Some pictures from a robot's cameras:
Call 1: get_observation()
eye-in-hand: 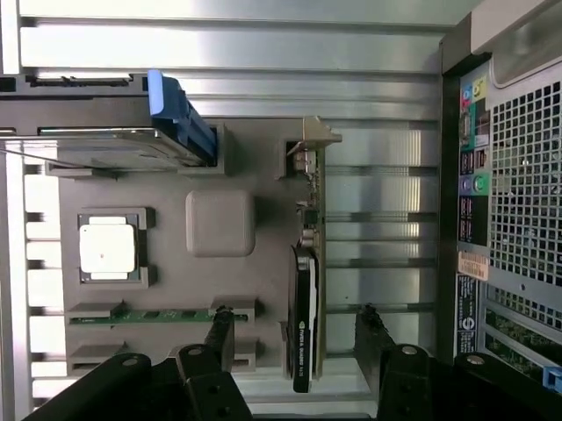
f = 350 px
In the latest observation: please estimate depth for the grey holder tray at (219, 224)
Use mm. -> Maybe 146 millimetres.
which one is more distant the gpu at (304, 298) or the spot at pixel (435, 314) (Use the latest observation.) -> Looks like the spot at pixel (435, 314).
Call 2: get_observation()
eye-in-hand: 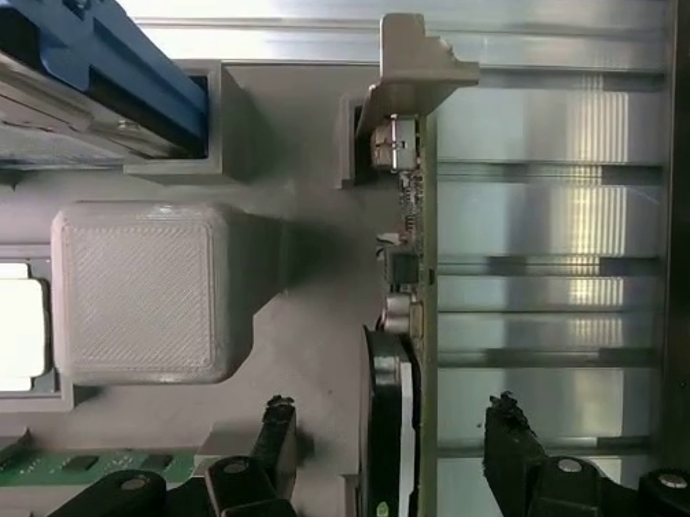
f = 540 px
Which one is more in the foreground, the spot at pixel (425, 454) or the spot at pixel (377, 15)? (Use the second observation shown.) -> The spot at pixel (425, 454), by the look of it.
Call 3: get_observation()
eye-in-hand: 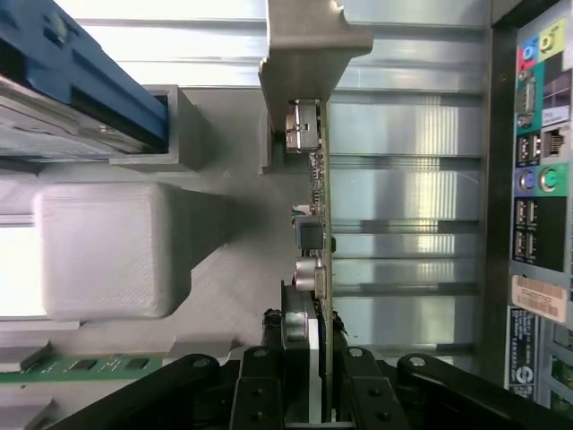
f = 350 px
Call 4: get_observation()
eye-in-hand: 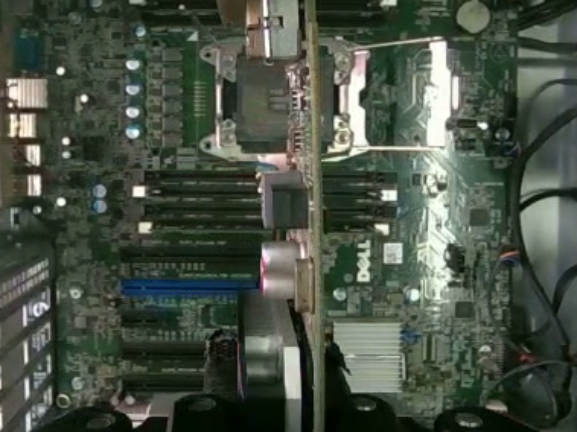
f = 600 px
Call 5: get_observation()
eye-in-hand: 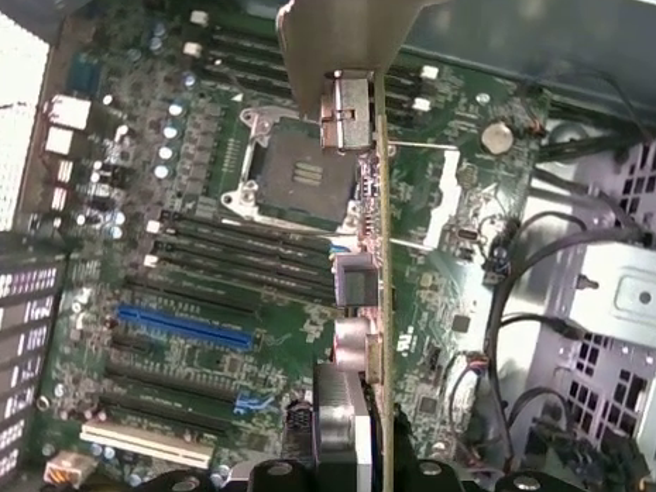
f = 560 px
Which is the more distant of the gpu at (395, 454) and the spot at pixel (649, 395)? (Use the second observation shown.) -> The spot at pixel (649, 395) is the farther one.
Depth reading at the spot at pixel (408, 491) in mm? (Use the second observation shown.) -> Its depth is about 150 millimetres.
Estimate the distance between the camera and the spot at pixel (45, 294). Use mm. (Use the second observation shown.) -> It's about 212 millimetres away.
